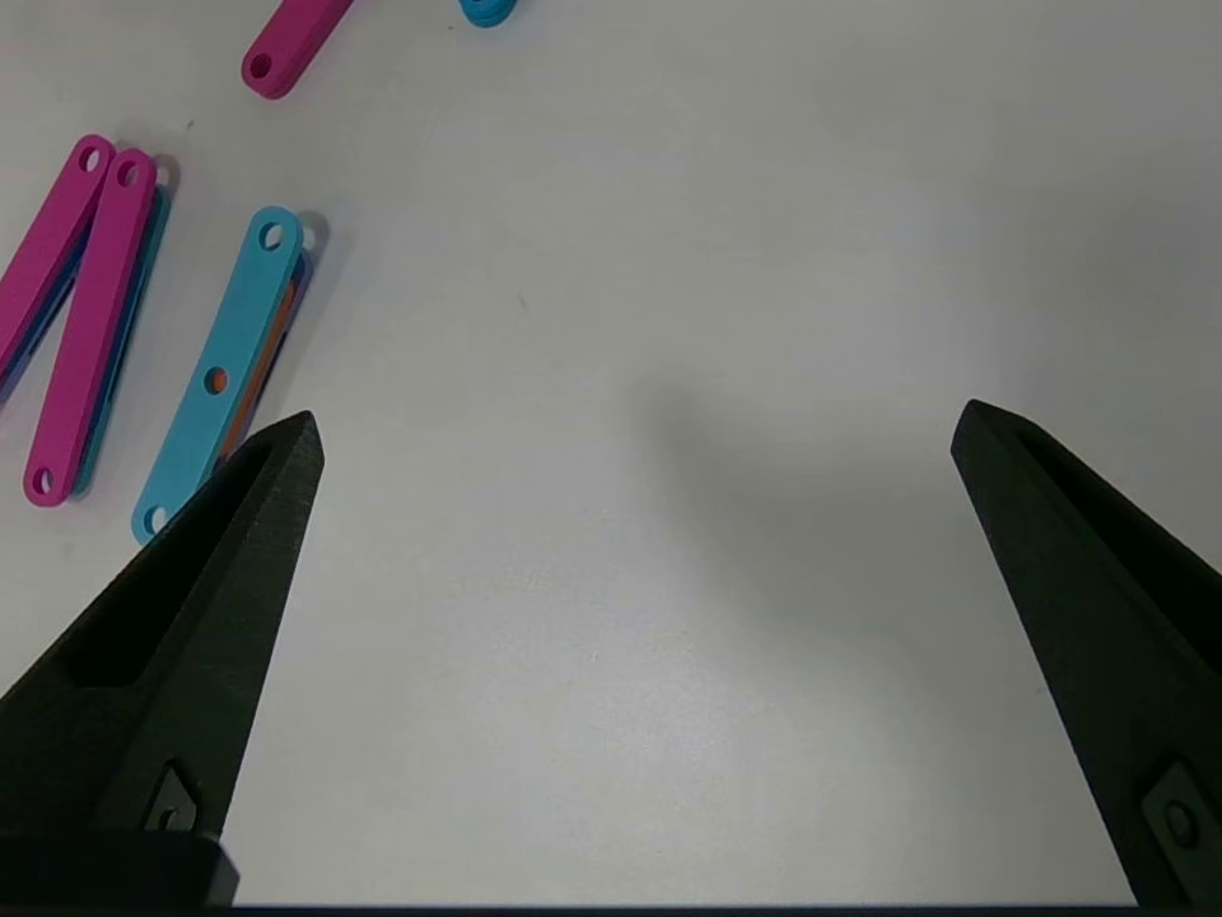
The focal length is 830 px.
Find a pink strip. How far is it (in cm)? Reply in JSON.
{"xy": [129, 189], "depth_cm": 28.8}
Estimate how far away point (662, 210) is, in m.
0.240
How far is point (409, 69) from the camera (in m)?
0.272
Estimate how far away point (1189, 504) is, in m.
0.192
